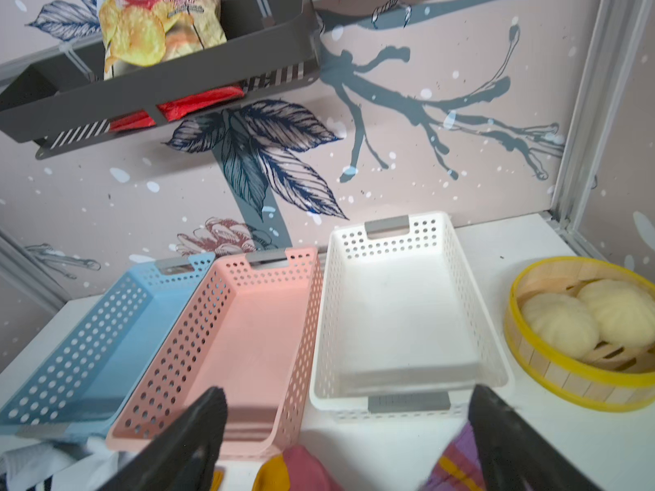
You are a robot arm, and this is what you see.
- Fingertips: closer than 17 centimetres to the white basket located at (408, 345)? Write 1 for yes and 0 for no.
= 0
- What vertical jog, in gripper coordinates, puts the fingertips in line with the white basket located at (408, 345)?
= down by 21.5 centimetres
